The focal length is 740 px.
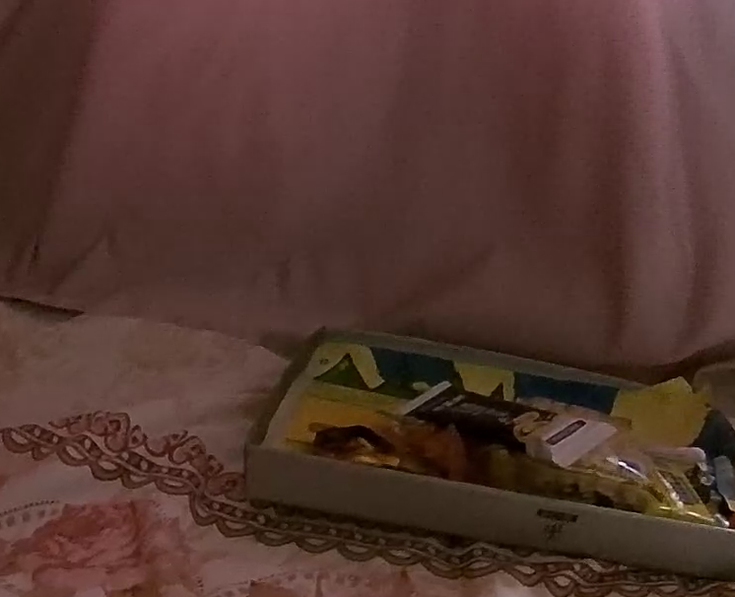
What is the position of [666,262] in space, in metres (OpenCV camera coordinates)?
(0.282, -0.046, 0.652)

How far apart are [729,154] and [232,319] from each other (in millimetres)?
522

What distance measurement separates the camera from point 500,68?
71.5 centimetres

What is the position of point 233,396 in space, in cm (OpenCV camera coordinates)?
(-9.9, 7.2, 53.2)

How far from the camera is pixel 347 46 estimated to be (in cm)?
73.9

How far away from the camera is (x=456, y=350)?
0.652m

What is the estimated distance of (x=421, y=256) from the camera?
2.507ft

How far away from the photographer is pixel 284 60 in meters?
0.732

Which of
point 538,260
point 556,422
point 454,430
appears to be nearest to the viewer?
point 556,422

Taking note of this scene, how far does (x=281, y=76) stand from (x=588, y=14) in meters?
0.314

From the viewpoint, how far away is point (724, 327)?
0.661m

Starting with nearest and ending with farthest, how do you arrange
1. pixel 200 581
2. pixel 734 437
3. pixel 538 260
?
pixel 200 581
pixel 734 437
pixel 538 260

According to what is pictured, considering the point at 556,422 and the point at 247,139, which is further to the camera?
the point at 247,139

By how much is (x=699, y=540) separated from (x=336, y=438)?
24.7 cm

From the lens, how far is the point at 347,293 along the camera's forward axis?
77.7 cm

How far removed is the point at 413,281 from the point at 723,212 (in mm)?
327

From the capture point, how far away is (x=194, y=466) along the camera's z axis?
442 millimetres

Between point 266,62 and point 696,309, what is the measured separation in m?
0.484

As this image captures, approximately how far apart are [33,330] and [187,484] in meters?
0.252

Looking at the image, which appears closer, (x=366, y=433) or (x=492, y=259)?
(x=366, y=433)

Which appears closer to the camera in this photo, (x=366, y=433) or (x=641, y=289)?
(x=366, y=433)

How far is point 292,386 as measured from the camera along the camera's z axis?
0.543 meters

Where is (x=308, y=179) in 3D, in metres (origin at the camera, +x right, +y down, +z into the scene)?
(-0.058, -0.127, 0.772)
